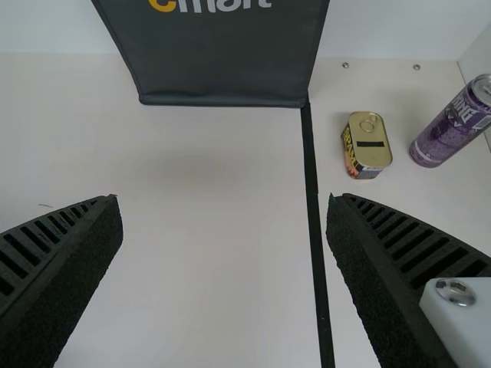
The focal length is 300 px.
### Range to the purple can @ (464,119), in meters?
approximately 0.392 meters

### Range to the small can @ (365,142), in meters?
approximately 0.462 meters

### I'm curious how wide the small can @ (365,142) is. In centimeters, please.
approximately 6.6 centimeters

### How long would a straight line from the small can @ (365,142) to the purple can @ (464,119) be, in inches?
approximately 5.0 inches

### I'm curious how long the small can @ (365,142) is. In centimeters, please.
approximately 10.9 centimeters

